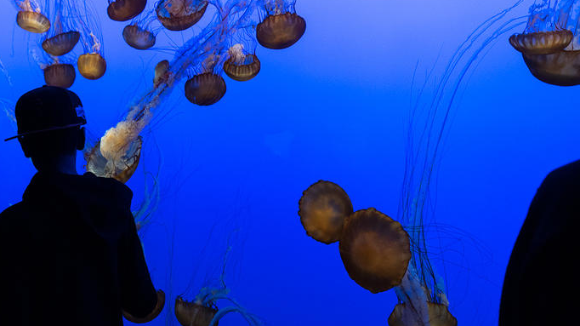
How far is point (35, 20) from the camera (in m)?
3.068
